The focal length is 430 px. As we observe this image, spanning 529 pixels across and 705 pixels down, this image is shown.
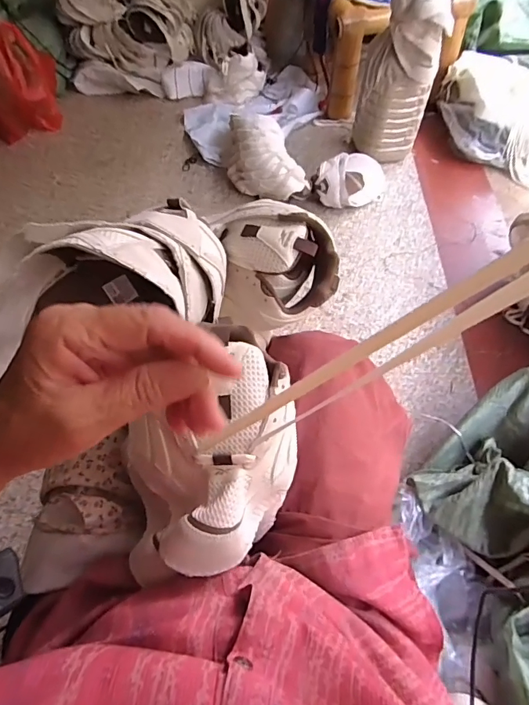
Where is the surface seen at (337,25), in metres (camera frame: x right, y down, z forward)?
(0.225, -1.009, 1.335)

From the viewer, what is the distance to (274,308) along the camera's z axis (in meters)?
0.455

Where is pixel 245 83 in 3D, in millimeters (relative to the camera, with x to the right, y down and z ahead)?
(-70, -968, 1552)

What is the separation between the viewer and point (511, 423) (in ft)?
2.621

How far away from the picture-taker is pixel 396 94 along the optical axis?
1.240 meters

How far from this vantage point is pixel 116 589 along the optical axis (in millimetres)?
357

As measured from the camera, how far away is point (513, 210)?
1314mm

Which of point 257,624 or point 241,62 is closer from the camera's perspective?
point 257,624

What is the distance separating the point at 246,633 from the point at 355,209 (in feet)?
4.016

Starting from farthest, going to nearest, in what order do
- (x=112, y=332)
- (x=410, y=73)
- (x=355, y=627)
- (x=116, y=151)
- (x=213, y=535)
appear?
(x=116, y=151) > (x=410, y=73) > (x=355, y=627) > (x=213, y=535) > (x=112, y=332)

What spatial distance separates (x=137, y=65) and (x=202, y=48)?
0.884ft

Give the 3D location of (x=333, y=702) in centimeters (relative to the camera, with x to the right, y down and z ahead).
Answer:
(3.7, 18.5, 22.8)

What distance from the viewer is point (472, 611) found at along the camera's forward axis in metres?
0.646

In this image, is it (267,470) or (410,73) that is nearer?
(267,470)

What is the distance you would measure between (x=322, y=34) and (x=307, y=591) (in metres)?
1.725

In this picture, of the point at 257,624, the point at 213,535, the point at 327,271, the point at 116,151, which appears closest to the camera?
the point at 257,624

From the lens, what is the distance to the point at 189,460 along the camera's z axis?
0.342 m

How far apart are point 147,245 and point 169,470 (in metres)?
0.196

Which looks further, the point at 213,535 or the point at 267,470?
the point at 267,470

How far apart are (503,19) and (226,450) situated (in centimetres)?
197.9

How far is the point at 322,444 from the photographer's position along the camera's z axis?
438mm

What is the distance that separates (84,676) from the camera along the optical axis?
210 mm

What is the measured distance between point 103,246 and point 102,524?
0.251 meters
